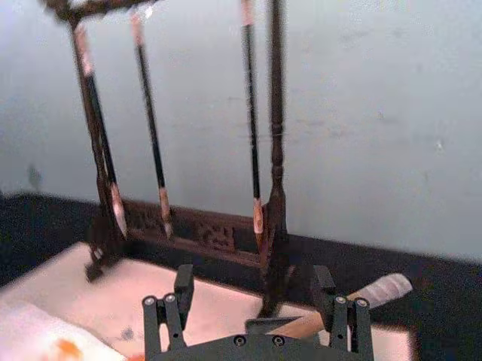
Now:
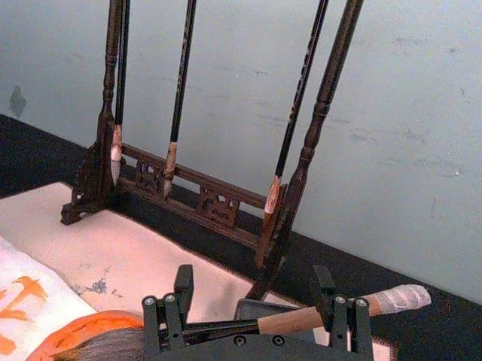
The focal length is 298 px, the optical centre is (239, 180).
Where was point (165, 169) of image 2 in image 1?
[162, 213]
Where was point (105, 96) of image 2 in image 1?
[96, 161]
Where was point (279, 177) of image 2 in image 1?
[257, 198]
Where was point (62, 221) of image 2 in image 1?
[86, 279]
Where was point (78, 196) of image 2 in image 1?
[96, 253]
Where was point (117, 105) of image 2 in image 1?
[108, 166]
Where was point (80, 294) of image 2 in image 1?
[111, 345]
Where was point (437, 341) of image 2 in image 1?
[459, 315]
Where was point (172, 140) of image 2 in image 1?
[160, 187]
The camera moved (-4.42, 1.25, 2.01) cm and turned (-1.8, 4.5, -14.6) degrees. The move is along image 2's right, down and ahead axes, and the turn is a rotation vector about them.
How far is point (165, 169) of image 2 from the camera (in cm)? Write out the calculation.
Match in image 1: (162, 213)
Lens distortion: small
With the camera's turn undone = (162, 213) rotated by (1.8, -4.5, 14.6) degrees = (132, 180)
Disparity in x = 132 - 165 = -33 px
Pixels from centre = 132 - 239 = -107 px
Depth = (focal length * move right - pixels from centre * move ahead) / disparity = (298 * (-4.42) - (-107) * 2.01) / (-33) = (-1317.16 - (-215.07)) / (-33) = -1102.09 / (-33) = 33.4 cm
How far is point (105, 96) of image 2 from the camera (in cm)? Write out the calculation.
Match in image 1: (96, 161)
Lens distortion: small
With the camera's turn undone = (96, 161) rotated by (1.8, -4.5, 14.6) degrees = (77, 111)
Disparity in x = 77 - 105 = -28 px
Pixels from centre = 77 - 239 = -162 px
Depth = (focal length * move right - pixels from centre * move ahead) / disparity = (298 * (-4.42) - (-162) * 2.01) / (-28) = (-1317.16 - (-325.62)) / (-28) = -991.54 / (-28) = 35.4 cm
